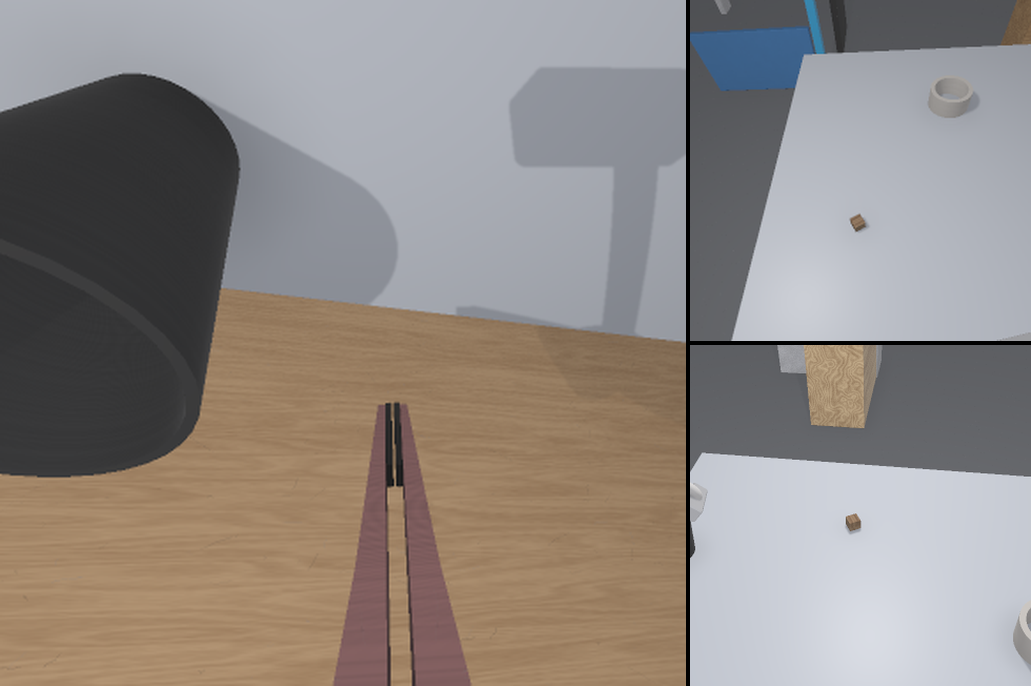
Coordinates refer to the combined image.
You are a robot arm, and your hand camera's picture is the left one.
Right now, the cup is 11.5 cm from the gripper tips.
